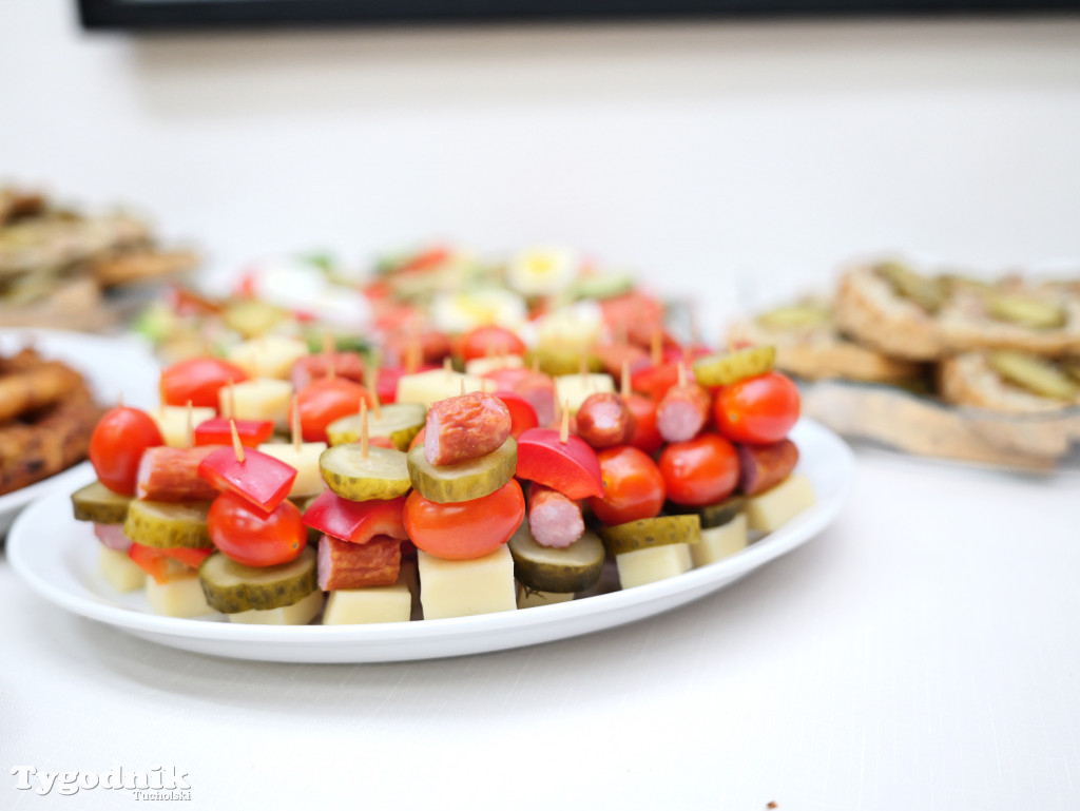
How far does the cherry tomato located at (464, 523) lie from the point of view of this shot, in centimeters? Around 35.6 cm.
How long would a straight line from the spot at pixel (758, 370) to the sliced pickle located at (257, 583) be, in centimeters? Just about 16.3 cm.
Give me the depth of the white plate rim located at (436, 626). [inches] Estimated at 13.6 in.
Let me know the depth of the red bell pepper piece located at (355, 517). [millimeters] Maybe 364 mm.
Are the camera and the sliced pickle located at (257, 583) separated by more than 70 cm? no
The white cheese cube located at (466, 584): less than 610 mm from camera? yes
